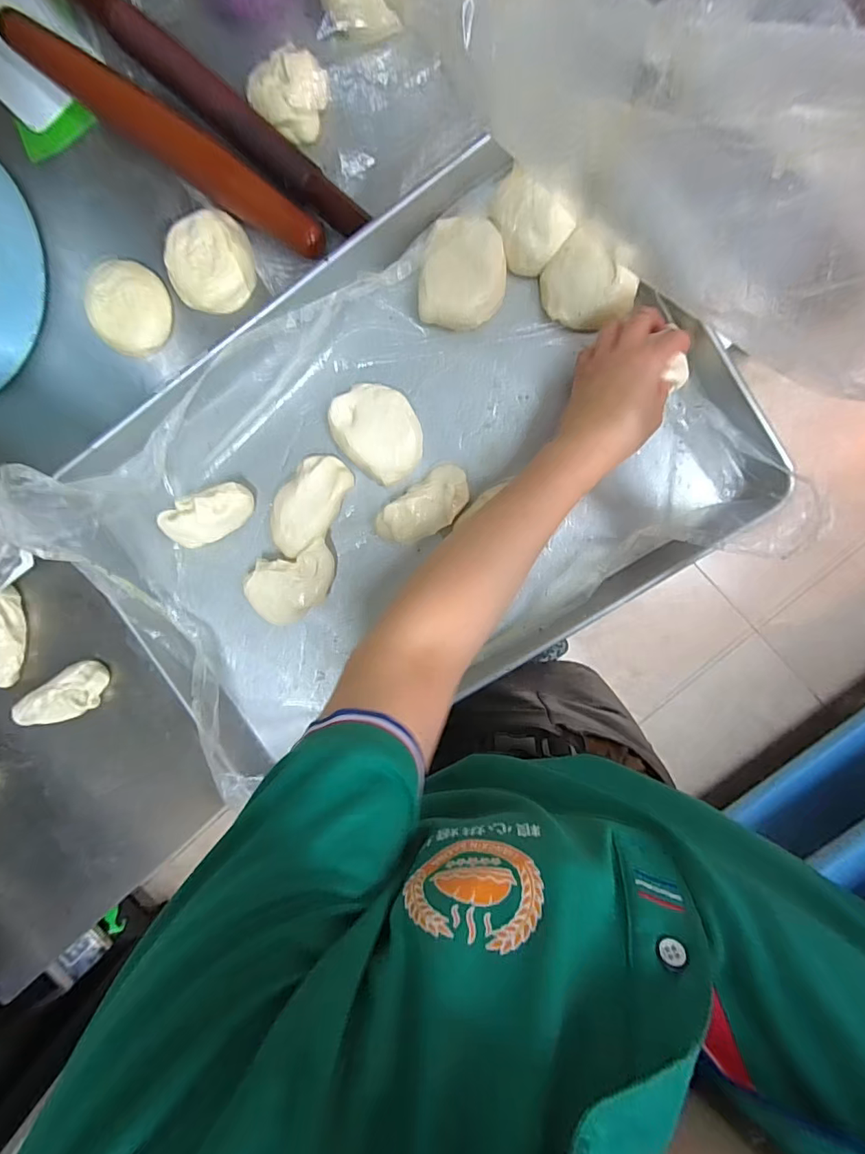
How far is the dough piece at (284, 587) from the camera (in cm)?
48.6
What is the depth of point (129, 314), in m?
0.454
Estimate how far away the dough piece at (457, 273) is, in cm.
43.6
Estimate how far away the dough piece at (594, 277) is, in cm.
41.8
